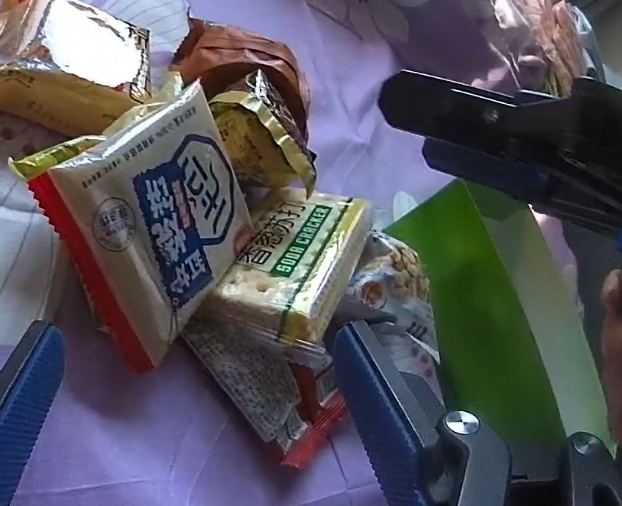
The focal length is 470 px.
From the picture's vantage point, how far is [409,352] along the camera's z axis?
236 mm

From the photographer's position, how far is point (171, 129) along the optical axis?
0.147 meters

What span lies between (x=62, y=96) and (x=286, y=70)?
11.8cm

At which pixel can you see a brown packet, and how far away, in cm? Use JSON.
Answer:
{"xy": [241, 55], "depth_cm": 22.3}

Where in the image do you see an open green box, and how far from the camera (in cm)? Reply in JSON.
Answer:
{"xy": [494, 294], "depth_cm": 27.4}

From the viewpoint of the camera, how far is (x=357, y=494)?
198mm

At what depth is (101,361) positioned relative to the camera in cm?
14.6

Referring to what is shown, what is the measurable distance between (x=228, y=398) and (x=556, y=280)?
352 millimetres

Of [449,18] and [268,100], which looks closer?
[268,100]

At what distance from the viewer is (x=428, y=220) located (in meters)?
0.303

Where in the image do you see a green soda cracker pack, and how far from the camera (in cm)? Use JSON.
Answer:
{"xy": [304, 262], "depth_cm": 18.8}

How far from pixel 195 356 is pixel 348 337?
0.088m

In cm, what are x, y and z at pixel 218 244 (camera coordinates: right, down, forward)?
(-3.4, -0.3, 17.1)

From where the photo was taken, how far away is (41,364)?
0.297 feet

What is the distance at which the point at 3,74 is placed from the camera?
137mm

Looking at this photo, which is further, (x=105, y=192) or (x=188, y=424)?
(x=188, y=424)

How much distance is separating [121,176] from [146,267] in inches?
1.16

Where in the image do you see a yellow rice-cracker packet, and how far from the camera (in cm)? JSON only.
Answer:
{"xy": [58, 55], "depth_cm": 15.4}

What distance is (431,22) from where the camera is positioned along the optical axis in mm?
616

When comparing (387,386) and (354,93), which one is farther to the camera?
(354,93)

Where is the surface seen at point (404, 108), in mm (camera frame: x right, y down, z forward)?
(30, -43, 140)
